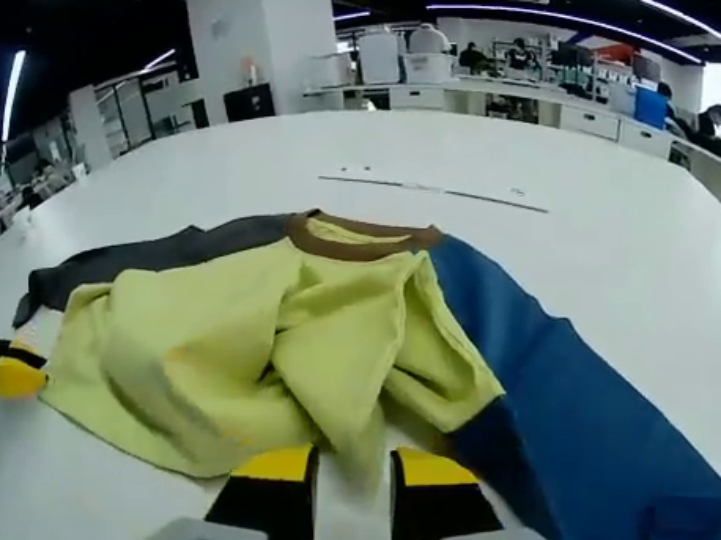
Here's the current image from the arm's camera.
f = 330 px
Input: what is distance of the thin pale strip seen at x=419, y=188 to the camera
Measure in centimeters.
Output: Approximately 38 centimeters.
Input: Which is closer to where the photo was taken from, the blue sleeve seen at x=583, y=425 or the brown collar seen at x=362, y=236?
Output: The blue sleeve.
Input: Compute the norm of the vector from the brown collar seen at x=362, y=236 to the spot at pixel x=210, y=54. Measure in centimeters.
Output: Approximately 324 centimeters.
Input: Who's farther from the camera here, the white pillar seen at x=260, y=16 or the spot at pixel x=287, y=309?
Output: The white pillar seen at x=260, y=16.
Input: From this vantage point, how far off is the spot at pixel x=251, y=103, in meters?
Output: Approximately 2.32 meters.
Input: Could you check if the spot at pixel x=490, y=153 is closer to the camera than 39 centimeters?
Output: No.
